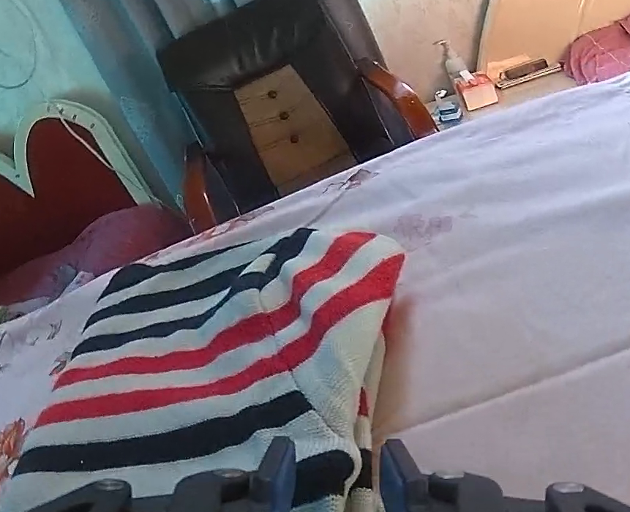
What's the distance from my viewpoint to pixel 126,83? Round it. Roughly 149 cm
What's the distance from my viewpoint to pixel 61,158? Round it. Roughly 166 cm
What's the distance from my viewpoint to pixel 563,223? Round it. Roughly 28 cm
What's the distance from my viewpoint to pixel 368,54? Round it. Roughly 138 cm
